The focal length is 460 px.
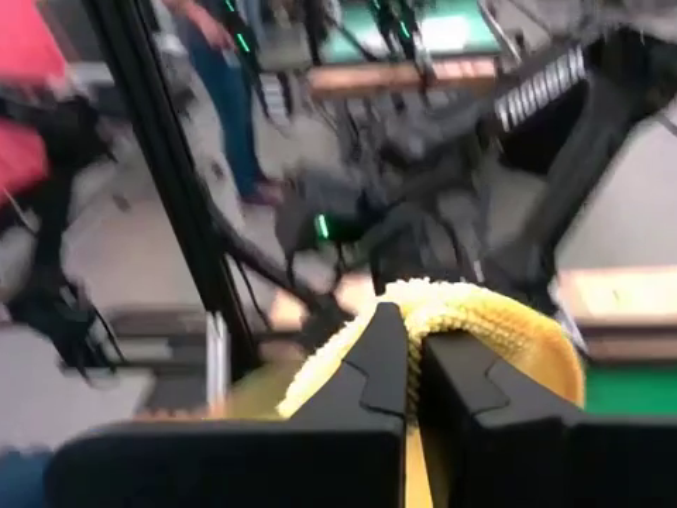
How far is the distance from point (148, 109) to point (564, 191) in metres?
0.399

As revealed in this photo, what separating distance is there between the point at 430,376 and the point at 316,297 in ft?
1.483

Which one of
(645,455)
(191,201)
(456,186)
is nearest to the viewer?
(645,455)

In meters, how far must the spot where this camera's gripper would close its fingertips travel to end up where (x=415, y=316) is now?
0.016

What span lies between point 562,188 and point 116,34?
16.88 inches

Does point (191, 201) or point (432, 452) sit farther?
point (191, 201)

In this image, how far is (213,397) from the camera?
0.552 m

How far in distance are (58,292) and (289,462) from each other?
2.222 feet

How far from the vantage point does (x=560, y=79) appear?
0.370 m

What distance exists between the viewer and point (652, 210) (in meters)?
2.204

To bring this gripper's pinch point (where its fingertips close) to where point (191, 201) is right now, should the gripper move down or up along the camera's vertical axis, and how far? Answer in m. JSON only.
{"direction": "up", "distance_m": 0.073}

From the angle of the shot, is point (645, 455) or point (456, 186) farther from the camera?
point (456, 186)

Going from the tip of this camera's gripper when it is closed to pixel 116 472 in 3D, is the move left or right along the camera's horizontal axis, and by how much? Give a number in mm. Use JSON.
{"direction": "left", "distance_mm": 32}

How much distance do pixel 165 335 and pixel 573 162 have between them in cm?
56.7

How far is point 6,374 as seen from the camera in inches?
72.02

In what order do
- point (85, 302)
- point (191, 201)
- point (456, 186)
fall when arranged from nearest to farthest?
1. point (456, 186)
2. point (191, 201)
3. point (85, 302)

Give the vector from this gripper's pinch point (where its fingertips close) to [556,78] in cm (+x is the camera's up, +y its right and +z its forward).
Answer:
(16.4, 16.6, 26.1)

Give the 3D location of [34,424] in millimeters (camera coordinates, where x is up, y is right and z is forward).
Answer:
(-590, -1053, 1612)

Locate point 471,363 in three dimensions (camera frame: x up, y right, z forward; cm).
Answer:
(-1.8, 2.2, 7.3)

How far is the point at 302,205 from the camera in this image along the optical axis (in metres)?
0.378

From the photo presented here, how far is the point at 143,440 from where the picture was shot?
3.4 centimetres

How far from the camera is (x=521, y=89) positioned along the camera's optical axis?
36.4cm

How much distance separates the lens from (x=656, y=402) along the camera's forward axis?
507 millimetres

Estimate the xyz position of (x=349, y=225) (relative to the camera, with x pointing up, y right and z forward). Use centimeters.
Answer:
(2.3, 0.9, 36.4)

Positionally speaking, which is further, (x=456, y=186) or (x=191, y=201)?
(x=191, y=201)

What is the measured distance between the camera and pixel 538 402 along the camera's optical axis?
0.060 metres

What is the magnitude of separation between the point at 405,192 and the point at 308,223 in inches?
3.24
